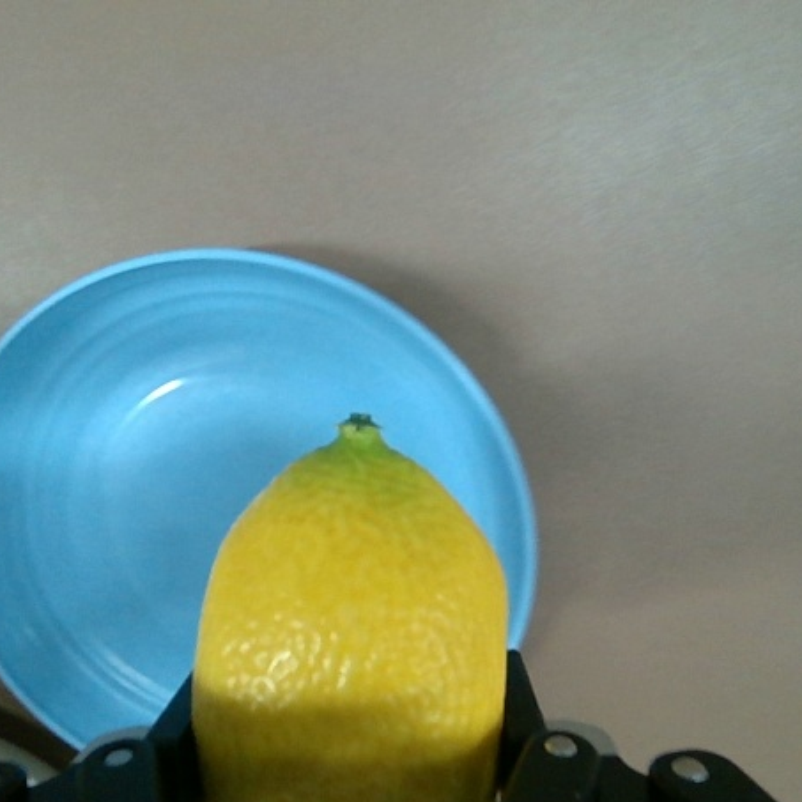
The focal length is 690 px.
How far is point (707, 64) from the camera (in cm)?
20.3
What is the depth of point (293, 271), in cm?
20.1
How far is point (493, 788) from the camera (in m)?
0.119
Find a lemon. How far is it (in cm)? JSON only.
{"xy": [349, 648], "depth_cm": 10.5}
